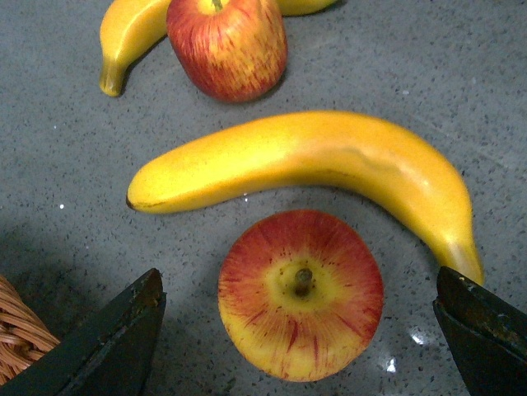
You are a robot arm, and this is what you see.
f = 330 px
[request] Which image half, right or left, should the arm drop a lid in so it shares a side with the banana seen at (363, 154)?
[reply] Right.
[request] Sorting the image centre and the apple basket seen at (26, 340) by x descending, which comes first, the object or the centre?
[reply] The centre.
